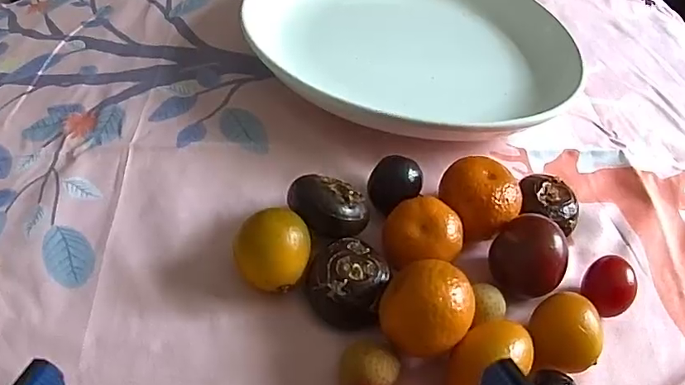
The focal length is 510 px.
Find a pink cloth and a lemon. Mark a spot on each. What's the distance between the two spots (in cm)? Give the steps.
Pink cloth: at (46, 179), depth ≈ 28.5 cm
Lemon: at (271, 246), depth ≈ 21.7 cm
Offset in the image plane ≈ 13.9 cm
Depth offset = 28.5 - 21.7 = 6.8 cm
Total distance = √(offset in the image plane² + depth offset²) = √(13.9² + 6.8²) = 15.5 cm
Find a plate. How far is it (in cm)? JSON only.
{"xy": [409, 45], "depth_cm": 35.6}
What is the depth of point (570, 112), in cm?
31.6
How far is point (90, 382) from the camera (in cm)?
20.6
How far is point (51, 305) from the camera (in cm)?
23.0
